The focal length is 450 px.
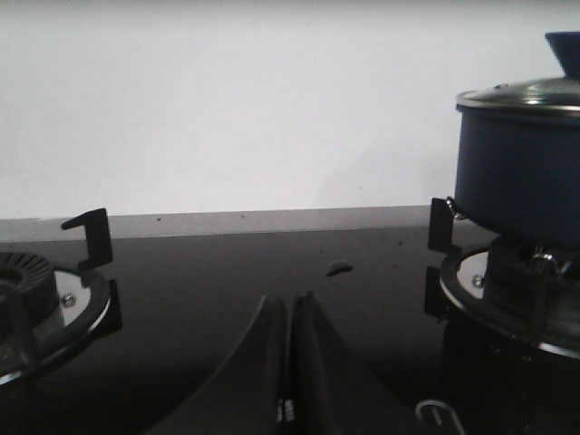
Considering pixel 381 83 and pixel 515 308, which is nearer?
pixel 515 308

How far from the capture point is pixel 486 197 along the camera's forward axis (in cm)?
31.6

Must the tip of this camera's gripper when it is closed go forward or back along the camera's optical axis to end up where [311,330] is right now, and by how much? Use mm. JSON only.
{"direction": "back", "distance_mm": 24}

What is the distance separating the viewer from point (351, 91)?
54.1cm

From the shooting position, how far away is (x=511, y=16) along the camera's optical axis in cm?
53.1

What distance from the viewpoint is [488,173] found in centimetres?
30.9

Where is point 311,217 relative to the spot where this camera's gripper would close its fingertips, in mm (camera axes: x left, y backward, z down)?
(-26, -432, -10)

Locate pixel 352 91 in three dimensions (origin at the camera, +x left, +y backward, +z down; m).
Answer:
(-0.074, -0.541, -0.130)

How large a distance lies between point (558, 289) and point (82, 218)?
35.5cm

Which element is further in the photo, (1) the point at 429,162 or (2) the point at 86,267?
(1) the point at 429,162

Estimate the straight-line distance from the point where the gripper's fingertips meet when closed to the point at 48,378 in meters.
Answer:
0.225

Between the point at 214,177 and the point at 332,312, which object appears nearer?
the point at 332,312

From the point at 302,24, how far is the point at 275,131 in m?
0.127

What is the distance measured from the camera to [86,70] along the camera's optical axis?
51.4cm

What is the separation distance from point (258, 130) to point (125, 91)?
0.160 meters

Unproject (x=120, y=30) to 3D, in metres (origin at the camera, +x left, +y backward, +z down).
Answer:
(0.191, -0.504, -0.189)

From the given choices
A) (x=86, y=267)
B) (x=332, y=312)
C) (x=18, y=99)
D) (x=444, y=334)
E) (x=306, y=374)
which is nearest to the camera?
(x=306, y=374)

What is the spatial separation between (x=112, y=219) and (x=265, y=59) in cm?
27.5

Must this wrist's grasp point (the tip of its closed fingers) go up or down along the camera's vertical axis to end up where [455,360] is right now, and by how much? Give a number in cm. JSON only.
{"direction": "down", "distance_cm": 6.6}

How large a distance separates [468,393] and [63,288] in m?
0.305

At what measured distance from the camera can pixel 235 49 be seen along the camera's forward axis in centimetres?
51.7

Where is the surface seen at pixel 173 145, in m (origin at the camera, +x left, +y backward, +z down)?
(0.143, -0.546, -0.066)

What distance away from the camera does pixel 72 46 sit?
0.506 metres

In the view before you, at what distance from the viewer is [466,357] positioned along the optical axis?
0.922 ft

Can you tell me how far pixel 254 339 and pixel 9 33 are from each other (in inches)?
21.75

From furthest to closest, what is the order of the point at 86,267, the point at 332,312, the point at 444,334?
the point at 86,267 → the point at 332,312 → the point at 444,334

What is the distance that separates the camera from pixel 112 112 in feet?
1.741
